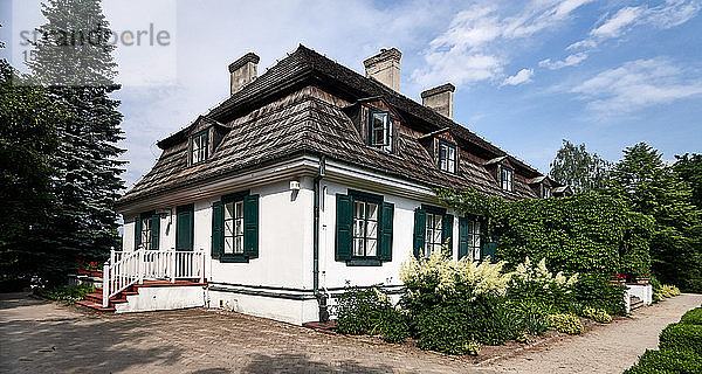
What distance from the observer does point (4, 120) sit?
12141 millimetres

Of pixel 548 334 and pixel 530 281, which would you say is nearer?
pixel 548 334

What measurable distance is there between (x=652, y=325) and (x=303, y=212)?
1001 cm

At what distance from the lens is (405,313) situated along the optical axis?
8.55 m

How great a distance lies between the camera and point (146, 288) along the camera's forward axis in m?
11.3

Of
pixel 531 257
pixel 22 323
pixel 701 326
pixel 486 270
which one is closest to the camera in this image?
pixel 701 326

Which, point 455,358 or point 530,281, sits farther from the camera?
point 530,281

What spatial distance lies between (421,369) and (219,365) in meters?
2.86

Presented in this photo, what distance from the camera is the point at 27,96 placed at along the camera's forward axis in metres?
12.5

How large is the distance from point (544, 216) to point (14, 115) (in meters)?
16.2

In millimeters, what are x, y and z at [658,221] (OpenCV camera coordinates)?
(17496, 1966, 24906)

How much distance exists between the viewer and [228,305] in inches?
456

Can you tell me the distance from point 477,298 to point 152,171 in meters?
14.1

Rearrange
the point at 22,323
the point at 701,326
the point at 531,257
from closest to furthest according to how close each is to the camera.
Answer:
the point at 701,326 < the point at 22,323 < the point at 531,257

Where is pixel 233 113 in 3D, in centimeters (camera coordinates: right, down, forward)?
(-377, -234, 1401)

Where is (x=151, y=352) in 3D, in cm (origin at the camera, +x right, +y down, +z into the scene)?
(-314, 261, 689)

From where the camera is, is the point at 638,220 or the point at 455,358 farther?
the point at 638,220

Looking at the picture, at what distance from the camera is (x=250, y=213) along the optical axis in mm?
11008

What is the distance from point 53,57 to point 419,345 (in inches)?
843

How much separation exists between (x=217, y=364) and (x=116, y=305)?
6.15 m

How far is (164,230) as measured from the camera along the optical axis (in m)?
14.9

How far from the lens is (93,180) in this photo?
1970 cm

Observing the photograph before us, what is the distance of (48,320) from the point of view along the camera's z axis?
33.0 ft
